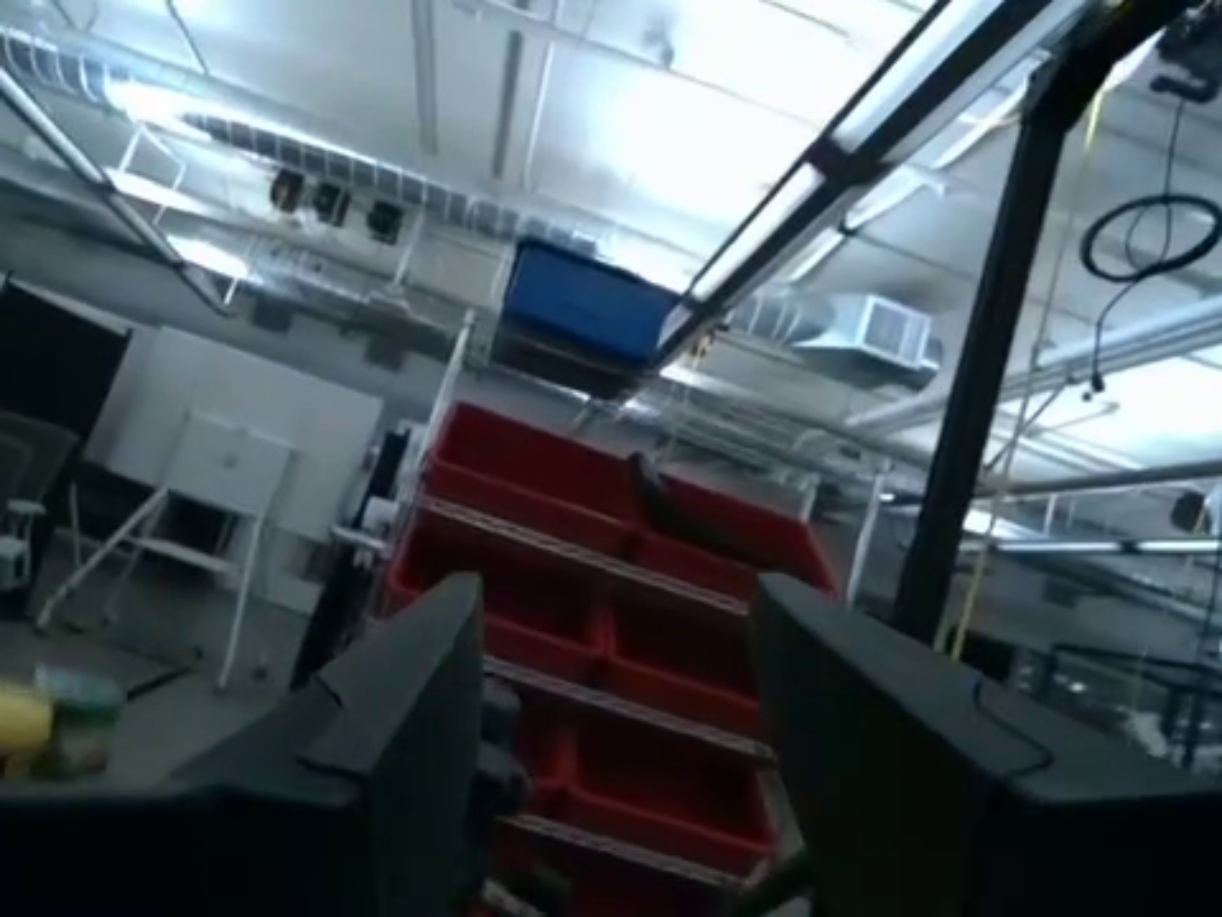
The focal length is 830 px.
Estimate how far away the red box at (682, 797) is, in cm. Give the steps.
True size ≈ 52.5 cm
Endpoints: (576, 765), (766, 823)
Apparent size = √((766 − 576)² + (823 − 765)²) = 199 px
Depth = focal length × true size ÷ apparent size = 830 × 52.5 ÷ 199 = 219.0 cm
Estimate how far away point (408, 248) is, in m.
5.08
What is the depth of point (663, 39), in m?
3.39
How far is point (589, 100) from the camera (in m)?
3.83
